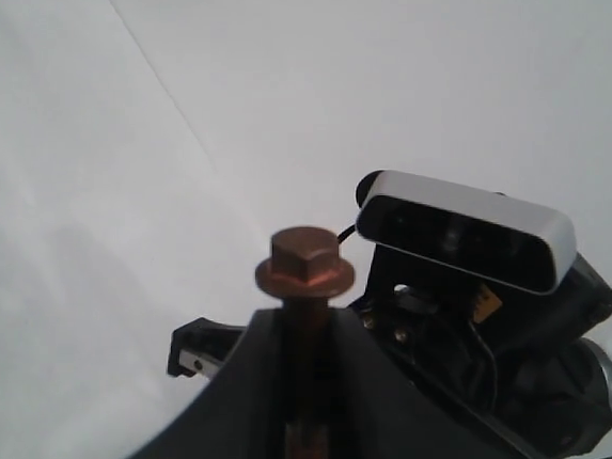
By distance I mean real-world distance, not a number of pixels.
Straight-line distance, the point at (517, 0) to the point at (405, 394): 65.2 cm.
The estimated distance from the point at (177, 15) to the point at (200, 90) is 10.3 cm.
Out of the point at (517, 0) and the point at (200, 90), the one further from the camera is the point at (200, 90).
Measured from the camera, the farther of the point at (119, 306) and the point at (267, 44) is the point at (267, 44).
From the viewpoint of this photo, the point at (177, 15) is 70.0 cm away.
